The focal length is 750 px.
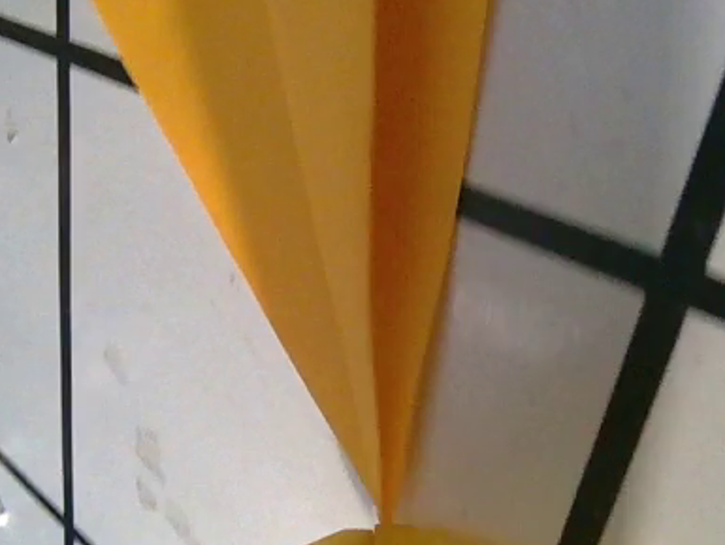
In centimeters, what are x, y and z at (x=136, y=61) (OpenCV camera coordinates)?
(-3.1, -2.9, 10.2)

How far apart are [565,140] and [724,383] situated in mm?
26

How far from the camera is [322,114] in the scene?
83 mm

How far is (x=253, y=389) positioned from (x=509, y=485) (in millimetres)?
41

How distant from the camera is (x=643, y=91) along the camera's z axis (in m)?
0.06

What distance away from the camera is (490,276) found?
0.08 metres

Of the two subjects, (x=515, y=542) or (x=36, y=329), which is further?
(x=36, y=329)

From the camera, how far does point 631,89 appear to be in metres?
0.07

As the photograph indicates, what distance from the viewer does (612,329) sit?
0.07 meters

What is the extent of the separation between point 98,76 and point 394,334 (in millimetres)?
65

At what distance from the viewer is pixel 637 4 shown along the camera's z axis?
6.3 cm

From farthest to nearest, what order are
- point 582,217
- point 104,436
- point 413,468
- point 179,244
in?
point 104,436 → point 179,244 → point 413,468 → point 582,217

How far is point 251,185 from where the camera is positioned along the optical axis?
0.09 meters

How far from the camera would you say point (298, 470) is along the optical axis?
10.5 centimetres

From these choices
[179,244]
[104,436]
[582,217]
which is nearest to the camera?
[582,217]

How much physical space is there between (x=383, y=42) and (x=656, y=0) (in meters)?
0.03

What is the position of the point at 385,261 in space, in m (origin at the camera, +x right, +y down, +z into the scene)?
(0.002, -0.001, 0.083)

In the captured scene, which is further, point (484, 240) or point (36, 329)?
point (36, 329)

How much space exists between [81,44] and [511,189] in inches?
3.02

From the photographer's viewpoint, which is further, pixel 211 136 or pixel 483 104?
pixel 211 136

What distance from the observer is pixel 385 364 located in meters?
0.09

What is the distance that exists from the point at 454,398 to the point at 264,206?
33mm

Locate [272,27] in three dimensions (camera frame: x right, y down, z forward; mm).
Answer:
(-10, -28, 86)
